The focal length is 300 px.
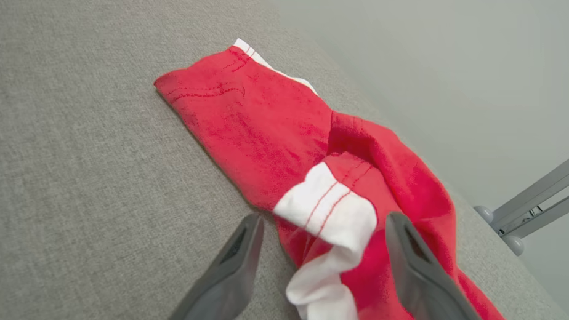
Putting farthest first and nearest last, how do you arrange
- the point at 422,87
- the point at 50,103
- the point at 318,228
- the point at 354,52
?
the point at 354,52 > the point at 422,87 > the point at 50,103 > the point at 318,228

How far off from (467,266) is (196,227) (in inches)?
7.39

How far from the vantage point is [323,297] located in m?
0.12

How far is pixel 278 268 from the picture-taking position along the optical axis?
147 mm

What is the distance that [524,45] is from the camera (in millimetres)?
423

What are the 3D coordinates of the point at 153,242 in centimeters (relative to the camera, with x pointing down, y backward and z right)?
(3.7, -13.8, -5.8)

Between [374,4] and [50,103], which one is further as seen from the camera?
[374,4]

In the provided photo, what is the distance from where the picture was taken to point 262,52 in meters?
0.30

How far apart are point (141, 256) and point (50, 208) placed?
0.142ft

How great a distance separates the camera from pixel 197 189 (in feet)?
0.54

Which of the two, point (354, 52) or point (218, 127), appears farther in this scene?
point (354, 52)

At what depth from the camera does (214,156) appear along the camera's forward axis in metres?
0.18

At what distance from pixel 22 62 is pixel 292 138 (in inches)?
6.13

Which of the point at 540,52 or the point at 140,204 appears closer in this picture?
the point at 140,204

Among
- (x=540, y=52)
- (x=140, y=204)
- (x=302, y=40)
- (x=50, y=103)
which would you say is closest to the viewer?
(x=140, y=204)

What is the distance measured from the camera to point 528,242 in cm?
46.4

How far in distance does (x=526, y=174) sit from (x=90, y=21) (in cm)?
57.3

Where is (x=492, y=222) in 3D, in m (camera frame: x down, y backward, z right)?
(0.110, -0.498, 0.373)

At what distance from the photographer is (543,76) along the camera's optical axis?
0.41 meters

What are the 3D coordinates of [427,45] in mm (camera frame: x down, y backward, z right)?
(-204, -538, 253)

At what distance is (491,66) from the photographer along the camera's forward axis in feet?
1.52

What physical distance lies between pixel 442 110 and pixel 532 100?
0.14 m
